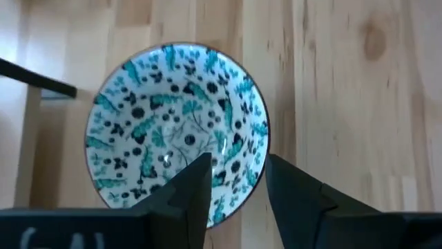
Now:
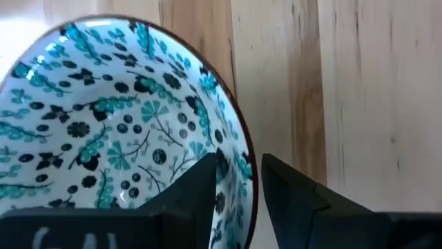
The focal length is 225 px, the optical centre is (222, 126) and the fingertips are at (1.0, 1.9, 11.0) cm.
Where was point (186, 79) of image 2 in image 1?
[224, 86]
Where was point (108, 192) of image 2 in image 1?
[149, 161]
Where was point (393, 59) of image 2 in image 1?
[334, 92]
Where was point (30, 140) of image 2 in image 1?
[112, 112]
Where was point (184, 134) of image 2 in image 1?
[211, 125]
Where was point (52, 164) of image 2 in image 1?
[118, 133]
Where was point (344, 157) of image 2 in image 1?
[307, 146]
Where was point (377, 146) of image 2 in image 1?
[326, 141]
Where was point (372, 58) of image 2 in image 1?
[323, 91]
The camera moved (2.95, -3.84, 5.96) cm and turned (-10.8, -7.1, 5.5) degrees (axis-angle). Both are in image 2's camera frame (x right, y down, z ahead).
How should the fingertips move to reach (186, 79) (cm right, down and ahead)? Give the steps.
In image 1: (224, 86)
Lens distortion: small
Without the rotation = (224, 86) rotated by (10.8, 7.1, -5.5) degrees = (247, 38)
Disparity in x = 247 - 186 = 61 px
Pixels from centre = 247 - 222 = 25 px
Depth = (focal length · move right - pixels from centre · move ahead) / disparity = (225 · 2.95 - 25 · 5.96) / 61 = (663.75 - 149) / 61 = 514.75 / 61 = 8.4 cm
Right of the camera = (x - centre x) · depth / focal length = (186 - 222) · 8.4 / 225 = -1.3 cm
Down from the camera = (y - centre y) · depth / focal length = (79 - 126) · 8.4 / 225 = -1.8 cm
Offset = (right, down, depth) - fingertips = (-1.3, -1.8, 8.4) - (1.0, 1.9, 11.0) = (-2.3, -3.7, -2.6) cm
Between the fingers? no
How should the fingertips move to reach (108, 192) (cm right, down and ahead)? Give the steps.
In image 1: (149, 161)
Lens distortion: small
Without the rotation = (149, 161) rotated by (10.8, 7.1, -5.5) degrees = (181, 123)
Disparity in x = 181 - 108 = 73 px
Pixels from centre = 181 - 222 = -41 px
Depth = (focal length · move right - pixels from centre · move ahead) / disparity = (225 · 2.95 - (-41) · 5.96) / 73 = (663.75 - (-244.36)) / 73 = 908.11 / 73 = 12.4 cm
Right of the camera = (x - centre x) · depth / focal length = (108 - 222) · 12.4 / 225 = -6.3 cm
Down from the camera = (y - centre y) · depth / focal length = (192 - 126) · 12.4 / 225 = 3.6 cm
Offset = (right, down, depth) - fingertips = (-6.3, 3.6, 12.4) - (1.0, 1.9, 11.0) = (-7.3, 1.7, 1.4) cm
Between the fingers? no
